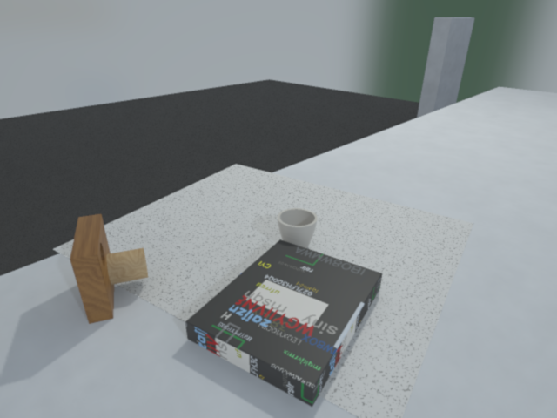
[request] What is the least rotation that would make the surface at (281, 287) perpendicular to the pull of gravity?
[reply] 0 deg
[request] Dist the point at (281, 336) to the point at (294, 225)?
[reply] 15.6 cm
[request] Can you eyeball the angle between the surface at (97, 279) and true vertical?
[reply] 0 deg
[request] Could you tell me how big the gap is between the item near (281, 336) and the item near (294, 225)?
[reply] 0.8 cm
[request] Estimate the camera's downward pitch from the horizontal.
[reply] 27 deg
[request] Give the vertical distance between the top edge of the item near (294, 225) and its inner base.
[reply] 3.7 cm
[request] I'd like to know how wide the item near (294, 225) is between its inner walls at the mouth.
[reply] 4.3 cm
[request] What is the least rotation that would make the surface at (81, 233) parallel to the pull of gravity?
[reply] 90 deg
